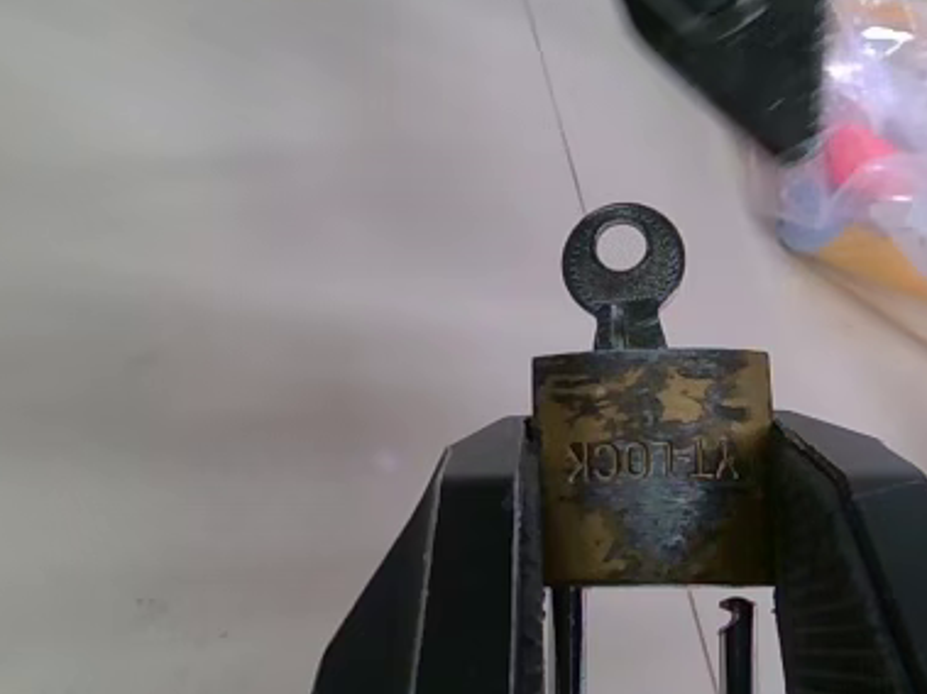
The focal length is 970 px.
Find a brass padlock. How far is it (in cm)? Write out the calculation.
Position in the image: (651, 428)
Edges: (534, 395), (769, 395)
Apparent size = 769 - 534 = 235 px
Real size ~ 2.3 cm
Distance = focal length * real size / apparent size = 970 * 2.3 / 235 = 9.5 cm
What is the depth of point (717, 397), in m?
0.095
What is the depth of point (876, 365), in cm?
44.7
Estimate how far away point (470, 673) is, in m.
0.063
